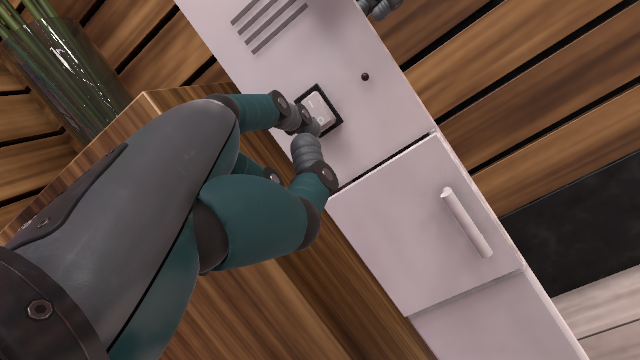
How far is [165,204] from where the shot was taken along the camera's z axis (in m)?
0.09

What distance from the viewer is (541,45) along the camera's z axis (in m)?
0.52

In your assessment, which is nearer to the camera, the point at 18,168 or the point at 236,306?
the point at 236,306

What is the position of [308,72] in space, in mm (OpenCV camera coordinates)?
(-8, -75, 244)

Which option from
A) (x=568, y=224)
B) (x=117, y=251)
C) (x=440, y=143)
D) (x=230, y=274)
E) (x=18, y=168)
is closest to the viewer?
(x=117, y=251)

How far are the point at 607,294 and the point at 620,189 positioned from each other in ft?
0.56

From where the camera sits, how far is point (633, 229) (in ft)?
1.85

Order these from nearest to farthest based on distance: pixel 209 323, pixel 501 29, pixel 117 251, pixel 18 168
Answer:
pixel 117 251
pixel 209 323
pixel 501 29
pixel 18 168

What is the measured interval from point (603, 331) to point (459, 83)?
42.9 cm

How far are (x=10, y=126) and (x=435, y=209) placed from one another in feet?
2.66

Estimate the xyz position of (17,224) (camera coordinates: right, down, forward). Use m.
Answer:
(-0.381, 0.056, 0.444)

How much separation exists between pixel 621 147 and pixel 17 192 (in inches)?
39.47

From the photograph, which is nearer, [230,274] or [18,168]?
[230,274]

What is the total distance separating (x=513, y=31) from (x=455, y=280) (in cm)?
43.1

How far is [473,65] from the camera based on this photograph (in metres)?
0.54

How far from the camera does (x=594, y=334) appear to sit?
528mm

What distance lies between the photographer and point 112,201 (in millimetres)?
81

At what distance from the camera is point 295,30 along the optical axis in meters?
0.24

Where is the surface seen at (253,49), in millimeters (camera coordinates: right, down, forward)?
(-47, -92, 247)

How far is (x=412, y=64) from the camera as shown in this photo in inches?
22.55

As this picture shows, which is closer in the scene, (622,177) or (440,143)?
(440,143)

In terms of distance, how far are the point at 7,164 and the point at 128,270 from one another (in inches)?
30.43

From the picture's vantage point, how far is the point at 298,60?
243mm
